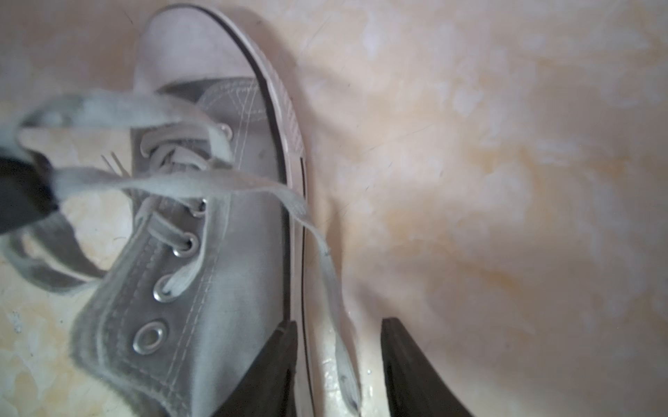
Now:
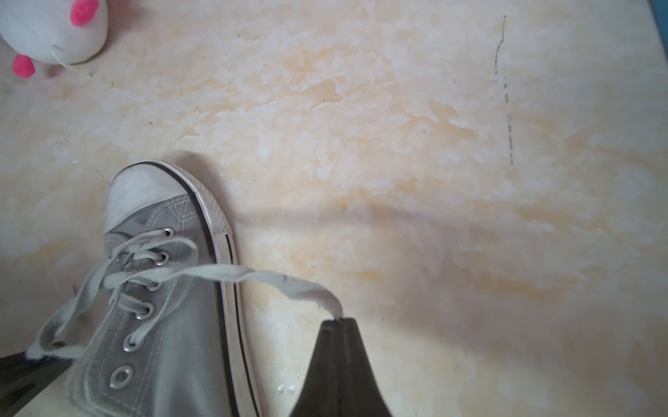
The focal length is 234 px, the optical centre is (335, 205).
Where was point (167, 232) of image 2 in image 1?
[224, 132]
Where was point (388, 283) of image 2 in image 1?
[530, 300]
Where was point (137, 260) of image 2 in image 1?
[178, 164]
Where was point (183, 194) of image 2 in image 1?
[249, 77]
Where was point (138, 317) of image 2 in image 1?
[176, 253]
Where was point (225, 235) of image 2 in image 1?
[300, 158]
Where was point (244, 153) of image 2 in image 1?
[340, 37]
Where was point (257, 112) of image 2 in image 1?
out of view
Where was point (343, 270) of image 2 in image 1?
[462, 259]
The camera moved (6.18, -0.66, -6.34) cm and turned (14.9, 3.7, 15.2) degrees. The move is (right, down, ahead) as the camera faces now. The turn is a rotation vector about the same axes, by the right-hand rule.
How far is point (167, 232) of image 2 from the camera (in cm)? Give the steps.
Match in image 1: (224, 132)
Lens distortion: small
Corrected for the turn = (224, 132) rotated by (-14.9, -3.7, -15.2) degrees = (201, 226)
Shift in x = 201 - 167 = 34 px
Pixels from centre = 201 - 335 = -134 px
Depth = (focal length * move right - pixels from centre * move ahead) / shift = (234 * 6.18 - (-134) * (-6.34)) / 34 = (1446.12 - 849.56) / 34 = 596.56 / 34 = 17.5 cm
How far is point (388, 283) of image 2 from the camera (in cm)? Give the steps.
Match in image 1: (530, 300)
Lens distortion: small
Corrected for the turn = (530, 300) rotated by (-14.9, -3.7, -15.2) degrees = (553, 312)
Shift in x = 553 - 388 = 165 px
Pixels from centre = 553 - 335 = 218 px
Depth = (focal length * move right - pixels from centre * move ahead) / shift = (234 * 6.18 - 218 * (-6.34)) / 165 = (1446.12 - (-1382.12)) / 165 = 2828.24 / 165 = 17.1 cm
